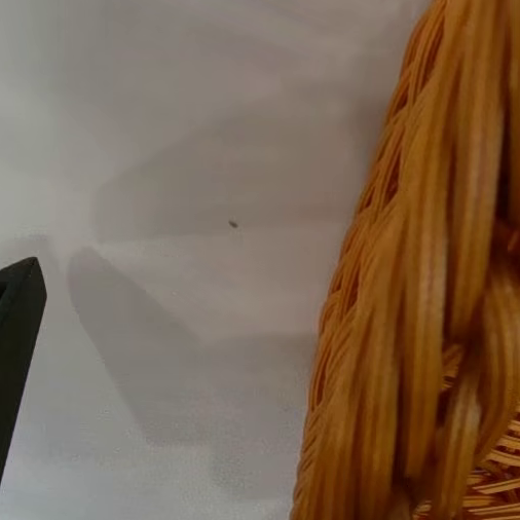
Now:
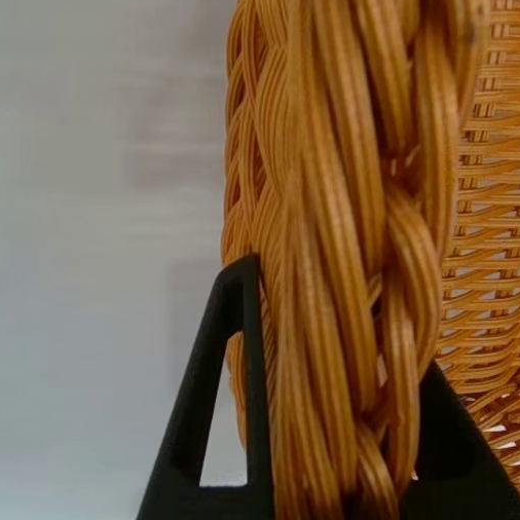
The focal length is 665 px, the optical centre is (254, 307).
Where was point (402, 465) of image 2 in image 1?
on the gripper
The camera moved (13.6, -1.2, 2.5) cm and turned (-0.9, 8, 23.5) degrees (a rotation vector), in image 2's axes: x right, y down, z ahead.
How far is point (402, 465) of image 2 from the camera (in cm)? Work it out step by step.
Same point in image 1: it moves with the camera, so can't triangulate
Estimated depth ≈ 7.5 cm
